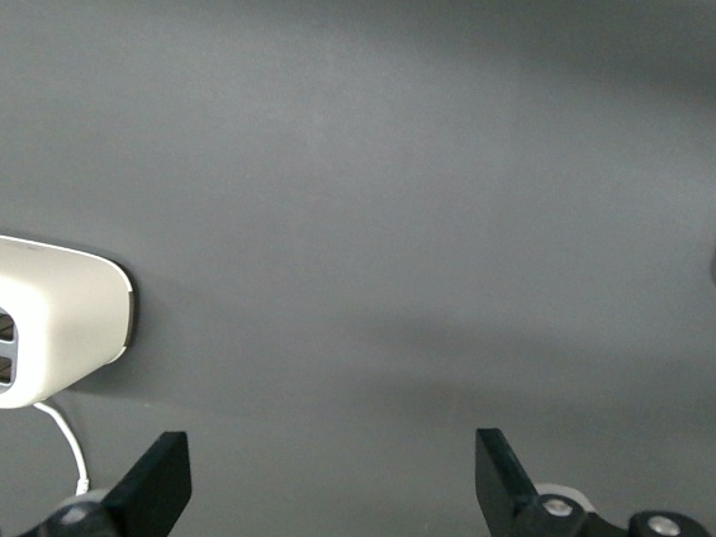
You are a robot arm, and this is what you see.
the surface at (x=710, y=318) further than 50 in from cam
No.
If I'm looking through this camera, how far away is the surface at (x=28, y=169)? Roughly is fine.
23 in.
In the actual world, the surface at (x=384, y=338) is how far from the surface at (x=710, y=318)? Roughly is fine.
15 in.
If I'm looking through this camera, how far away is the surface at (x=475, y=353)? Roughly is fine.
23 in.
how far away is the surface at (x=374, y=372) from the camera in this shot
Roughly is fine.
23 in.
